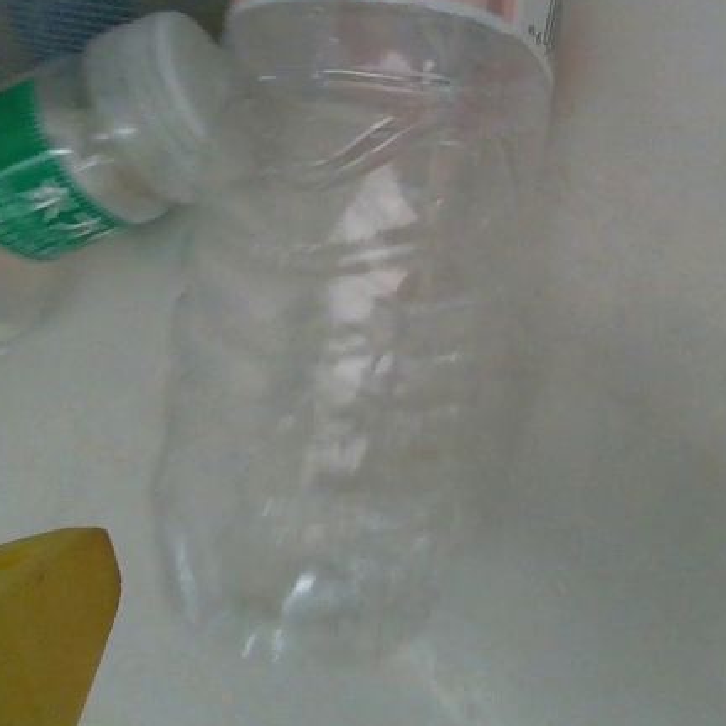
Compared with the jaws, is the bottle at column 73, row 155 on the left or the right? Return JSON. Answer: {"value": "left"}
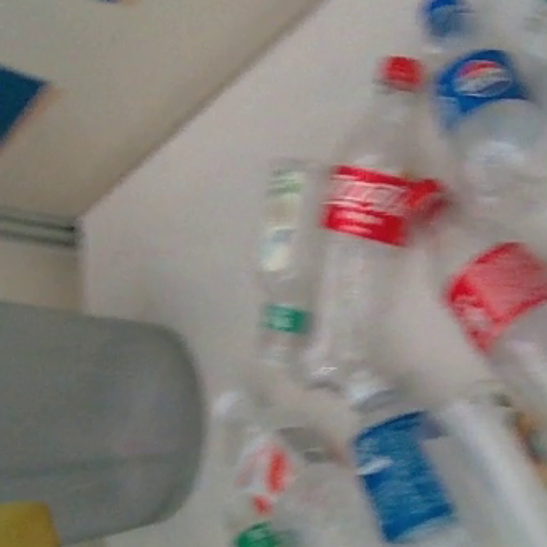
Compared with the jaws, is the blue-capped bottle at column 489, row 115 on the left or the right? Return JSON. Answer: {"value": "right"}
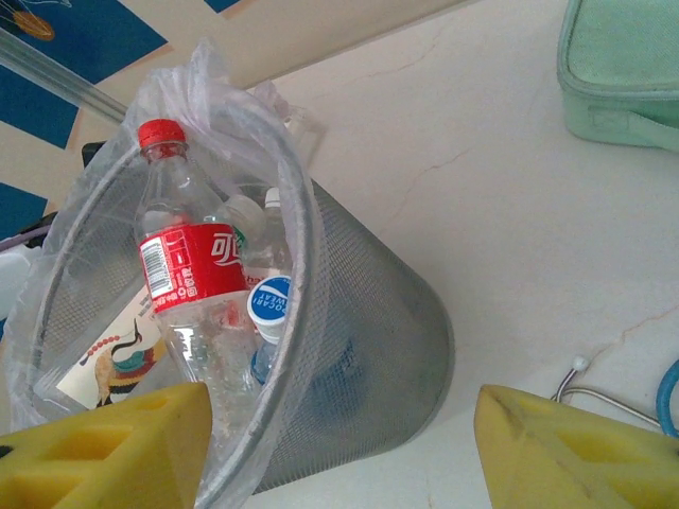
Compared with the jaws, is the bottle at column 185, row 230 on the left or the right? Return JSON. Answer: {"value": "left"}
